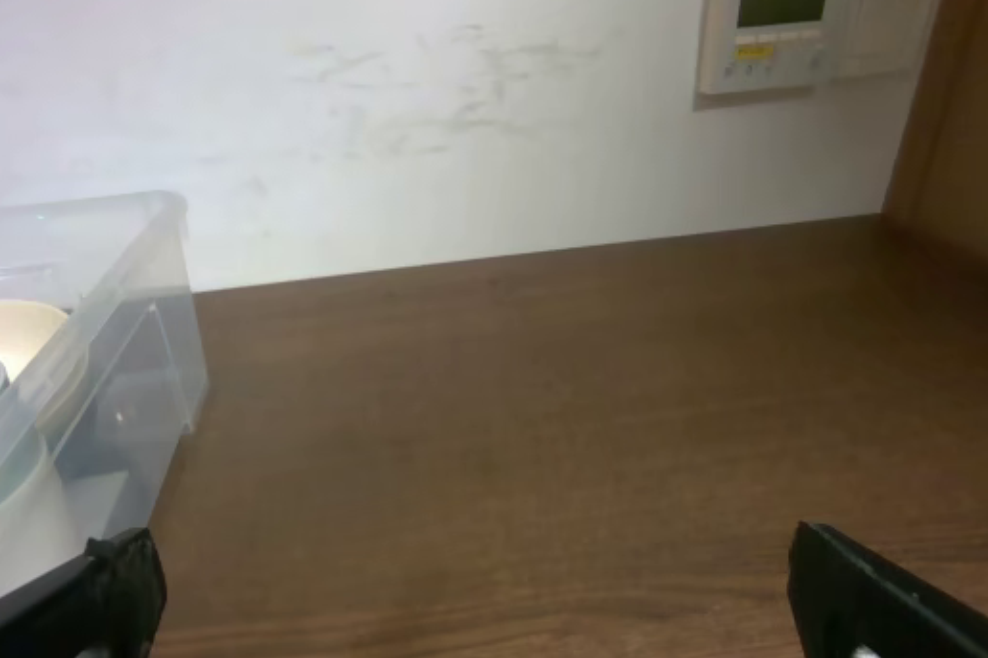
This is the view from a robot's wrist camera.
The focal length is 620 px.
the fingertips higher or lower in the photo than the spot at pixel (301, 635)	higher
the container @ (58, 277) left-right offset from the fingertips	left: 27.7cm
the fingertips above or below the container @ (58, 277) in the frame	below
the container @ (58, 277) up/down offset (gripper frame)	down: 6.9cm
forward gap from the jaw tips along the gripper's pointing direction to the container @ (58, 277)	32.6cm
